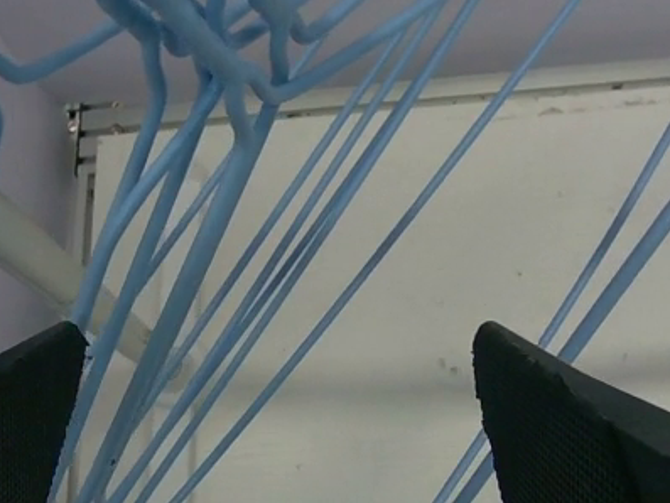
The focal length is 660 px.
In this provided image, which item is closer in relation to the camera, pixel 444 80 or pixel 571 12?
pixel 571 12

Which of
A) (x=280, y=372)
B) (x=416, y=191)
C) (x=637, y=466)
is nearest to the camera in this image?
(x=637, y=466)

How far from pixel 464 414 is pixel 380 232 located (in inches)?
6.54

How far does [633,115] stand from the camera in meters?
0.595

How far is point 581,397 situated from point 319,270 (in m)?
0.469

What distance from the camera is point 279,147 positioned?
1.985ft

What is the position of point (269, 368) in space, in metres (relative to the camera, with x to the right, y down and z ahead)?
(-0.054, 0.096, 0.538)

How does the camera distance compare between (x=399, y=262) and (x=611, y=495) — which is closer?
(x=611, y=495)

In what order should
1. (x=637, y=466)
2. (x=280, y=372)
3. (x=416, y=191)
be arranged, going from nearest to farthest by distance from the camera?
1. (x=637, y=466)
2. (x=280, y=372)
3. (x=416, y=191)

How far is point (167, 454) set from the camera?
495 mm

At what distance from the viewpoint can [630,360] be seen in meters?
0.524

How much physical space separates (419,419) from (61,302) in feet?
1.030

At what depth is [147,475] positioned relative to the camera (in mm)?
509

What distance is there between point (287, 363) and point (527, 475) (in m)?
0.428

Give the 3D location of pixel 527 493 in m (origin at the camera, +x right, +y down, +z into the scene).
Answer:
(0.033, 0.042, 0.114)

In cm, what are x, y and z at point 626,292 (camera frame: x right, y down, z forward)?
(23.7, 3.4, 54.2)

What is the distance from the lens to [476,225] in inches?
22.39

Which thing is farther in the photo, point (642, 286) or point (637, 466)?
point (642, 286)

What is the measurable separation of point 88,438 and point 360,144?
346 millimetres

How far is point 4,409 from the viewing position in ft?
0.360

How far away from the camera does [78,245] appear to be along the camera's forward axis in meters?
0.592

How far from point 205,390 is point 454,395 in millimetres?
202

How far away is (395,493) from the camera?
0.501 meters
